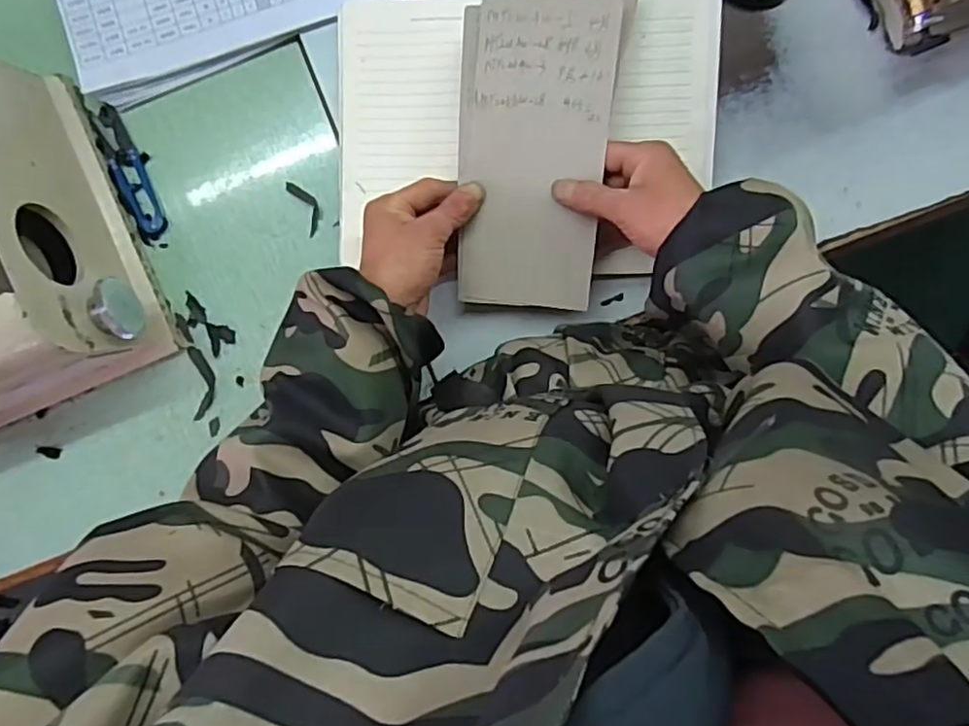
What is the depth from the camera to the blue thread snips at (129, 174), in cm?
52.2
